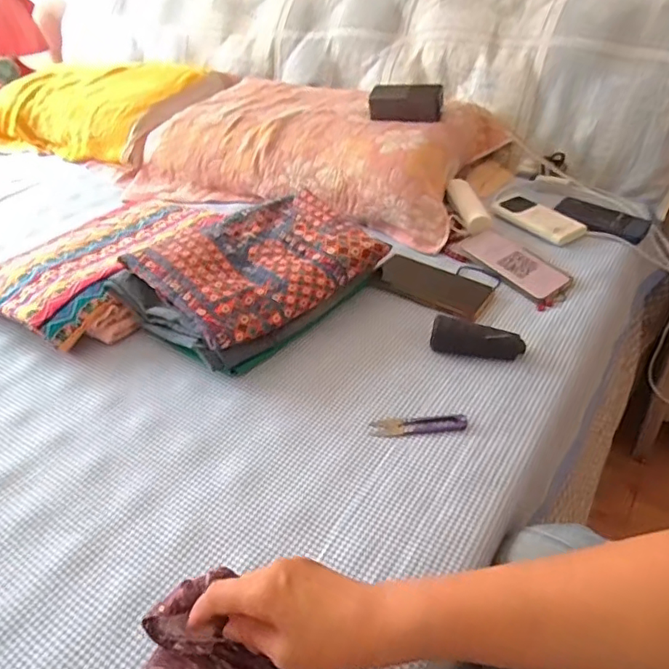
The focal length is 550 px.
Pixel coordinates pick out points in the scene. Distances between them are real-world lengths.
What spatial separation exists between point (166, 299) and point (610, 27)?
0.886 meters

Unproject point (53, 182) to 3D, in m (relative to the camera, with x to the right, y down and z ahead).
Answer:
(-0.601, -0.326, 1.178)

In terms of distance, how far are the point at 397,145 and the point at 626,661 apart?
2.570 ft

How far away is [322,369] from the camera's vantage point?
652mm

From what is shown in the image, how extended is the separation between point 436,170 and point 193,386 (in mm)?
547

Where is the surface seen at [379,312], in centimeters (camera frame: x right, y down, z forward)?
(6.2, -3.0, 75.3)

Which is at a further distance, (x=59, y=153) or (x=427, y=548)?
(x=59, y=153)

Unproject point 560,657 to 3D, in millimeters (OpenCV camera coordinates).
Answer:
(139, 199, 340)

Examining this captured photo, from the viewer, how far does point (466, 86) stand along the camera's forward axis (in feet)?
3.616

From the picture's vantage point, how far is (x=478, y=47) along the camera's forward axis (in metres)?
1.069

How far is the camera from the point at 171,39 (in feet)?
4.796

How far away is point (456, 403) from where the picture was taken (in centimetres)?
61.2

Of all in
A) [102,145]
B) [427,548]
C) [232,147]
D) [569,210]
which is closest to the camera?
[427,548]

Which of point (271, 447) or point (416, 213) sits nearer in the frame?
point (271, 447)

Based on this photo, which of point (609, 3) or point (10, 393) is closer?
point (10, 393)

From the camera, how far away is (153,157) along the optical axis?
1131mm

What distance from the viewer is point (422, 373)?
0.659 metres

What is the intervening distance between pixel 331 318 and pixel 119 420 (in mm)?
292

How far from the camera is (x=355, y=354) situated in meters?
0.678

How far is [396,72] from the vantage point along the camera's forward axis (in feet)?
3.839

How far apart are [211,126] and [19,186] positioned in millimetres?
441

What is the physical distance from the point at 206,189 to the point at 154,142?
175 millimetres

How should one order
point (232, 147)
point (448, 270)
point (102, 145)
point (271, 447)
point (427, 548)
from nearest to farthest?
point (427, 548)
point (271, 447)
point (448, 270)
point (232, 147)
point (102, 145)
